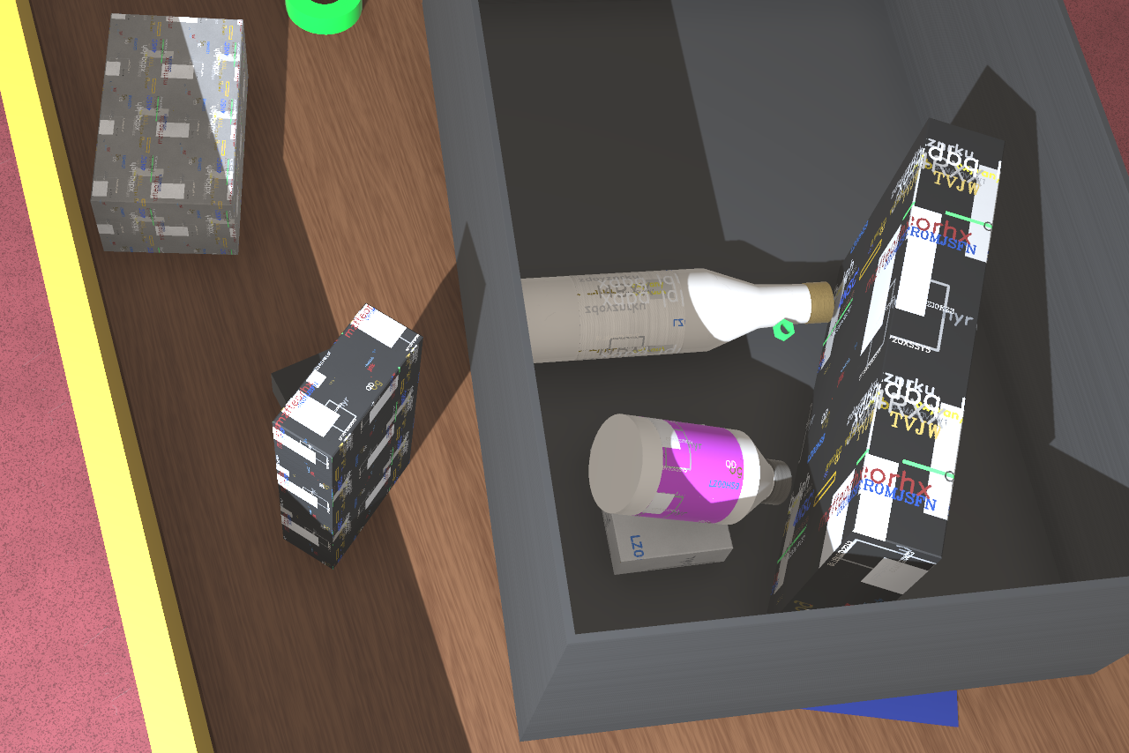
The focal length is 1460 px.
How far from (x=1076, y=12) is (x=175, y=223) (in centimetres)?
179.8

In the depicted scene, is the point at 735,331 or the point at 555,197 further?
the point at 555,197

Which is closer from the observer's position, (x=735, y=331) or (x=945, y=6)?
(x=735, y=331)

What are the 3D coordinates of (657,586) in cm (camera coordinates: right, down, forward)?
(6.3, 14.2, 98.3)

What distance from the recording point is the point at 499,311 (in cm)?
88.1

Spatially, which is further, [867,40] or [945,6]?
[867,40]

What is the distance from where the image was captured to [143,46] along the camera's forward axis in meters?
1.05

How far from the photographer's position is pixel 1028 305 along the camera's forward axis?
3.427 ft

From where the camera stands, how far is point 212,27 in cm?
106.2

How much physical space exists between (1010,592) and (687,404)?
32.3 centimetres

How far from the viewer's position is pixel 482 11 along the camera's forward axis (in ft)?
3.88

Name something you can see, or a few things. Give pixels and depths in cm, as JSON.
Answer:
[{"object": "box", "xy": [171, 136], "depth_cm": 101.5}]

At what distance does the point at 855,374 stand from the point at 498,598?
0.28 meters

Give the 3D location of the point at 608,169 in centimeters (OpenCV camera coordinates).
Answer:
(3.4, -16.1, 113.1)

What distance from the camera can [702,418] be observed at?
1.04 metres

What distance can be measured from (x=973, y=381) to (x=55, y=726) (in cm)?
110.9

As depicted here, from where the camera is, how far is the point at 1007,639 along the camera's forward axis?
2.847 feet

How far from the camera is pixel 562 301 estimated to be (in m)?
1.00
